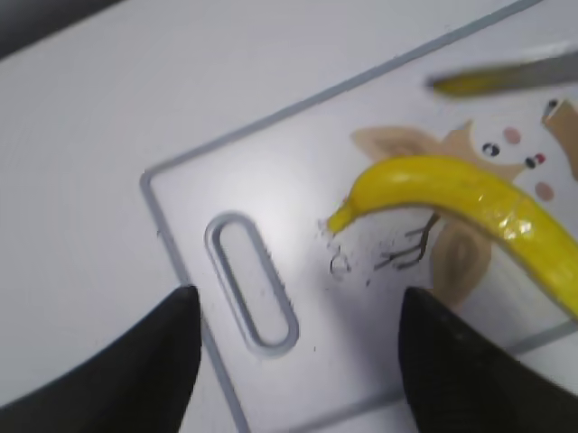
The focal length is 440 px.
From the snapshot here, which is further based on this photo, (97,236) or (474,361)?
(97,236)

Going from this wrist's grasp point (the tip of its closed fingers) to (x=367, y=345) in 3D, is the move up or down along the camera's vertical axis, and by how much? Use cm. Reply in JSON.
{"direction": "down", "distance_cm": 6.4}

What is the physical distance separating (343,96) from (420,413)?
0.250 meters

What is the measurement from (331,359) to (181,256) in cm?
12.8

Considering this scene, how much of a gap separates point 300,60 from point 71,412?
11.80 inches

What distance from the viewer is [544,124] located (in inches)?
11.92

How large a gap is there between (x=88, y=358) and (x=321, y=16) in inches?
12.00

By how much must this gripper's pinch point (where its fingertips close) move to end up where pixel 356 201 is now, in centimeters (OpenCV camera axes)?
(4.0, -3.4, 17.1)

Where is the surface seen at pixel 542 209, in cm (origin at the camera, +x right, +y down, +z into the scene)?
(15.3, 0.4, 27.3)

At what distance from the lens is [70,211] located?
0.338 metres

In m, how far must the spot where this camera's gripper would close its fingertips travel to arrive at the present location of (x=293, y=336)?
0.197

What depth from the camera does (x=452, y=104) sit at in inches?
12.22

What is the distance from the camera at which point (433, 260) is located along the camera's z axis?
302mm

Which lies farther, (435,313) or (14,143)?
(14,143)

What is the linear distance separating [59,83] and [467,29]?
1.009ft

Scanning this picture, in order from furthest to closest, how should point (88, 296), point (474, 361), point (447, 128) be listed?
point (88, 296) > point (447, 128) > point (474, 361)

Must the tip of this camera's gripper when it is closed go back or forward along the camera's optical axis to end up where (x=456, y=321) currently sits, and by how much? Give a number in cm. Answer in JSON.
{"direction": "back", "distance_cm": 2.3}

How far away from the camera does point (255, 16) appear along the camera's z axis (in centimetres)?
33.6

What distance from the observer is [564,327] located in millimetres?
293

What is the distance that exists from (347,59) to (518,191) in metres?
0.148

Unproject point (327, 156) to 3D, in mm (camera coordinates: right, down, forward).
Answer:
(26, -34, 316)

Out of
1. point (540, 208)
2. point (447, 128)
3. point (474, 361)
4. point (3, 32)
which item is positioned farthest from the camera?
point (3, 32)

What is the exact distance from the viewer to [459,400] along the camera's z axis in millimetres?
81

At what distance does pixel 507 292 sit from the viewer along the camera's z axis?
29.7cm

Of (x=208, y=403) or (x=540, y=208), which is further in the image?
(x=208, y=403)

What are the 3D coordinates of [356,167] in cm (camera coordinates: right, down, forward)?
(4.6, -2.6, 31.3)

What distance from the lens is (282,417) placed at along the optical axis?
1.004 feet
